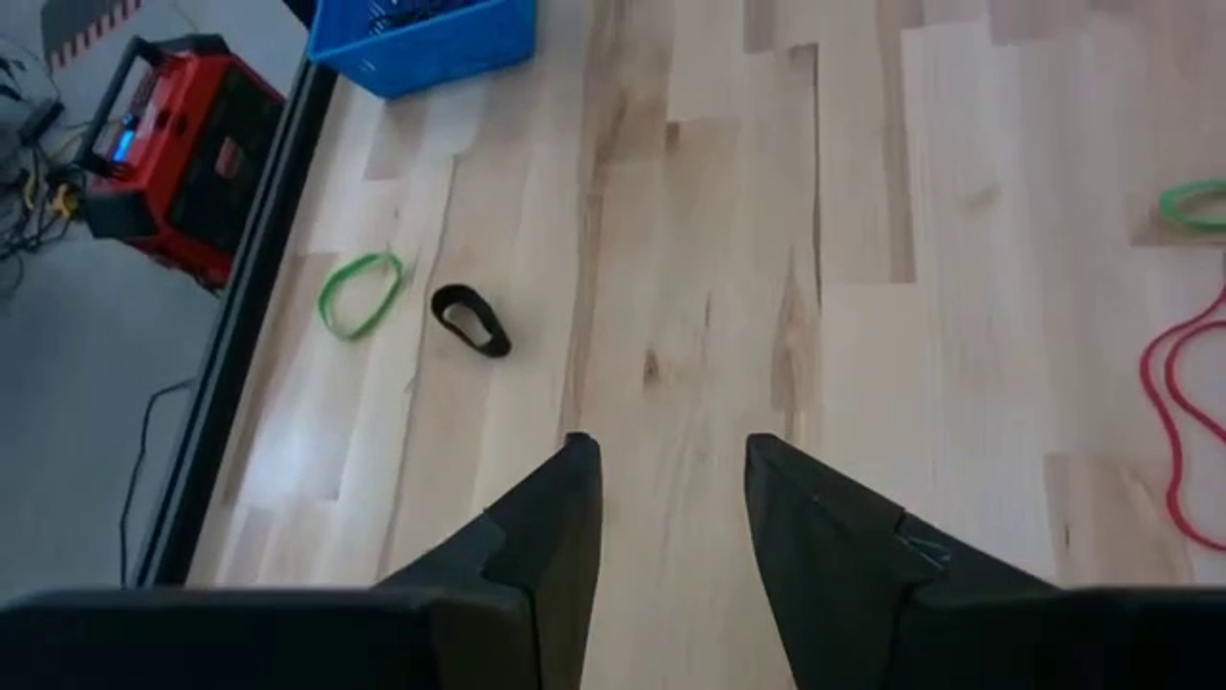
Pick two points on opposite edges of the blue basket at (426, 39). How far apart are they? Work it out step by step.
Real span ≈ 14.9 cm
Opposite edges: (307, 49), (533, 49)
Span in pixels = 533 − 307 = 226 px
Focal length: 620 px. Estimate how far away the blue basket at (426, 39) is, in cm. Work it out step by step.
Distance from the camera = focal length × real span / span in pixels = 620 × 14.9 / 226 = 40.9 cm
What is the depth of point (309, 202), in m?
0.44
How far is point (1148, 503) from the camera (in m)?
0.24
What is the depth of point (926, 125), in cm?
31.8
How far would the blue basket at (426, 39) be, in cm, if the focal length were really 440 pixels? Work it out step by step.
Distance from the camera = focal length × real span / span in pixels = 440 × 14.9 / 226 = 29.0 cm
